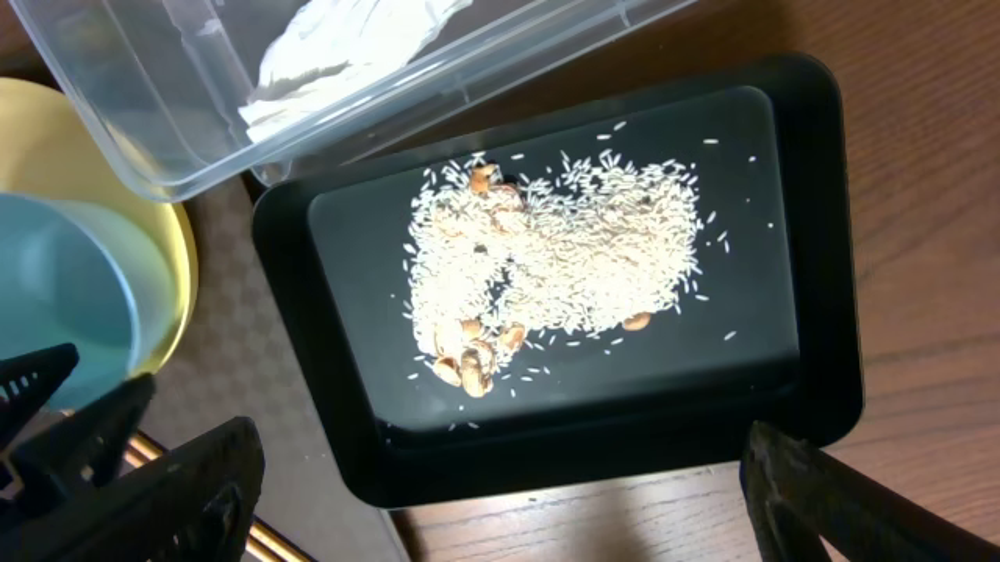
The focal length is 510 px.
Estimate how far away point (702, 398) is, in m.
0.289
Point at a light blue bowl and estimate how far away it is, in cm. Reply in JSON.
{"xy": [85, 272], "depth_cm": 30.4}
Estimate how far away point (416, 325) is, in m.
0.294
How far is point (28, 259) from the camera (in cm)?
30.1
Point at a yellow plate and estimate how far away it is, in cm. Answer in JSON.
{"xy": [53, 166], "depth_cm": 28.8}
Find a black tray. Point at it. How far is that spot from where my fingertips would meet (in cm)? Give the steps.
Where the fingertips would meet: pixel (494, 464), depth ≈ 9.5 cm
Black tray: pixel (647, 408), depth ≈ 29.4 cm
Ahead = object depth − fingertip depth = 29.4 − 9.5 = 19.9 cm
Right of the fingertips ≈ 8.9 cm
Down from the fingertips ≈ 4.0 cm
Straight-line distance = √(ahead² + right² + down²) = √(19.9² + 8.9² + 4.0²) = 22.2 cm
